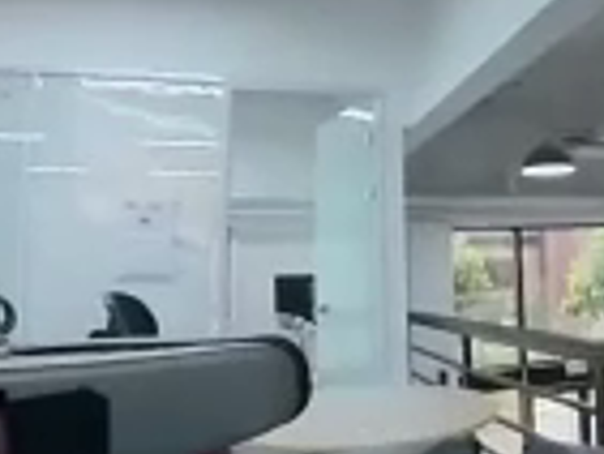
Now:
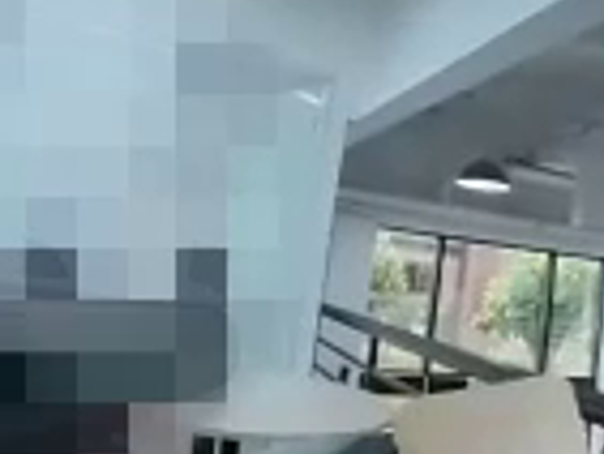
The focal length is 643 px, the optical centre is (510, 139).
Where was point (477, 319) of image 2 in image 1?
[565, 303]
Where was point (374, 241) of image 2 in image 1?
[451, 244]
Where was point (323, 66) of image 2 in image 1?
[368, 81]
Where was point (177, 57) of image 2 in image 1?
[226, 101]
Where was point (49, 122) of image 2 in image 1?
[115, 183]
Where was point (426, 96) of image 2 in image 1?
[474, 91]
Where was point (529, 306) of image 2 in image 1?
out of view
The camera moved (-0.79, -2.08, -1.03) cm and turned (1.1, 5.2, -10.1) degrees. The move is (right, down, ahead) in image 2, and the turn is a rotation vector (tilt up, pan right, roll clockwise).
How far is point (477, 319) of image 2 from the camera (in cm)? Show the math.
Same point in image 1: (565, 303)
Lens distortion: small
With the camera's turn undone = (565, 303) rotated by (-1.1, -5.2, 10.1) degrees = (476, 318)
Disparity in x = 476 − 477 = -1 px, too small to triangulate
Estimated depth ≈ 772.8 cm
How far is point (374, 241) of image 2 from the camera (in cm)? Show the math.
Same point in image 1: (451, 244)
Lens distortion: small
With the camera's turn undone = (451, 244) rotated by (-1.1, -5.2, 10.1) degrees = (372, 241)
Disparity in x = 372 − 374 = -2 px, too small to triangulate
Estimated depth ≈ 727.6 cm
